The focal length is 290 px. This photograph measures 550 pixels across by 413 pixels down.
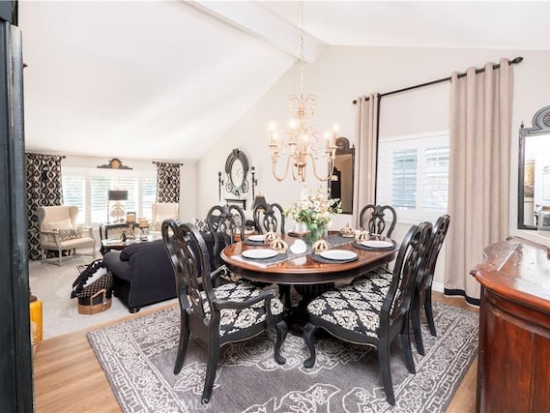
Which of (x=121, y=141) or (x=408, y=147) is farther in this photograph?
(x=121, y=141)

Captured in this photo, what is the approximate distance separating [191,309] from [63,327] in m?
1.73

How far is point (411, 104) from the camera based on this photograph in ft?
12.7

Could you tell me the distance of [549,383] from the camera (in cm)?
90

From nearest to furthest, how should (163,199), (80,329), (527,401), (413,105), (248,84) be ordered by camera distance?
1. (527,401)
2. (80,329)
3. (413,105)
4. (248,84)
5. (163,199)

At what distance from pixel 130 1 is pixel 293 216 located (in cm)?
281

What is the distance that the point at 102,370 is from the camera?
6.77 ft

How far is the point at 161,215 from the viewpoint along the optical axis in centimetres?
704

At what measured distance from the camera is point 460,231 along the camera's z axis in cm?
340

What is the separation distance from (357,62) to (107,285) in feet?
14.6

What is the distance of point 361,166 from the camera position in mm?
4236

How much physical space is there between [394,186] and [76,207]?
6111mm

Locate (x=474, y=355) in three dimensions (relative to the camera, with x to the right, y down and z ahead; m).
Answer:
(1.50, 1.12, 2.22)

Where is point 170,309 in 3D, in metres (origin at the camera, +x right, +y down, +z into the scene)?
(-1.11, 1.09, 3.10)

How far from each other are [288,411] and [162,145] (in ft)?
20.0

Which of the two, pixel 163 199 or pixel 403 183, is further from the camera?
pixel 163 199

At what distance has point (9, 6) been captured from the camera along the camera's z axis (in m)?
0.47

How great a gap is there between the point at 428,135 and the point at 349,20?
1.70 metres

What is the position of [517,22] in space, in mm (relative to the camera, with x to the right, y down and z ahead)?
(1914, -1449, 2317)

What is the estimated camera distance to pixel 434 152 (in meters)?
3.71

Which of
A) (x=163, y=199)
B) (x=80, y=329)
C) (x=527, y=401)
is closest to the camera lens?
(x=527, y=401)

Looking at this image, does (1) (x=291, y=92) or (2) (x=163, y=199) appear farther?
(2) (x=163, y=199)

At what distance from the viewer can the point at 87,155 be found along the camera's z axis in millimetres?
6309
